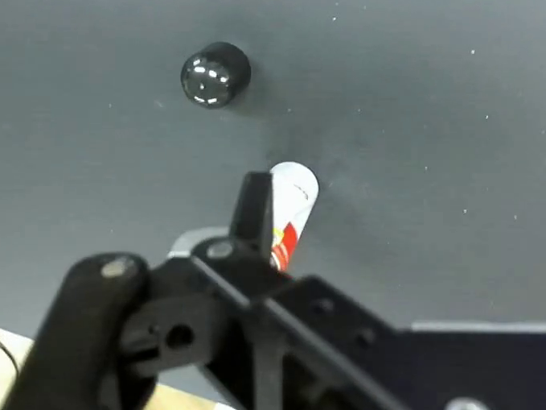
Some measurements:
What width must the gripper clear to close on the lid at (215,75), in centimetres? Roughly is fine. 6
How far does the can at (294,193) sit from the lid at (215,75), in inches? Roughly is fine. 5
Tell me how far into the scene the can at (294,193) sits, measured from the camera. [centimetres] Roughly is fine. 52
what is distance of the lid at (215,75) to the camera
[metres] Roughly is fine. 0.50
